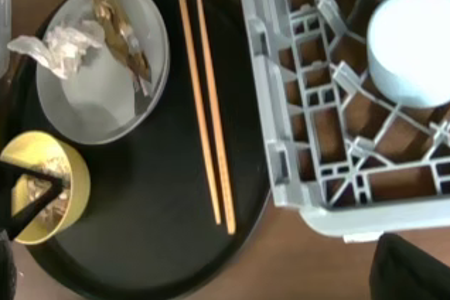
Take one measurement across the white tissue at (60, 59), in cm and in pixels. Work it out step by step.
True size ≈ 6.2 cm
Edge pixels: (52, 28), (66, 78)
Size in pixels = √((66 - 52)² + (78 - 28)²) = 52 px
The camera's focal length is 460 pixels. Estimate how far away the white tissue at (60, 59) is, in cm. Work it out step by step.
Distance from the camera = focal length × true size / size in pixels = 460 × 6.2 / 52 = 54.8 cm
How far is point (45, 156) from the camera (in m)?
0.531
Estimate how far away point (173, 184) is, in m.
0.471
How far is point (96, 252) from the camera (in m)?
0.503
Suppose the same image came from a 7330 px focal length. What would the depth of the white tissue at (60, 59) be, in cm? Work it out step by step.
Distance from the camera = focal length × true size / size in pixels = 7330 × 6.2 / 52 = 874.0 cm
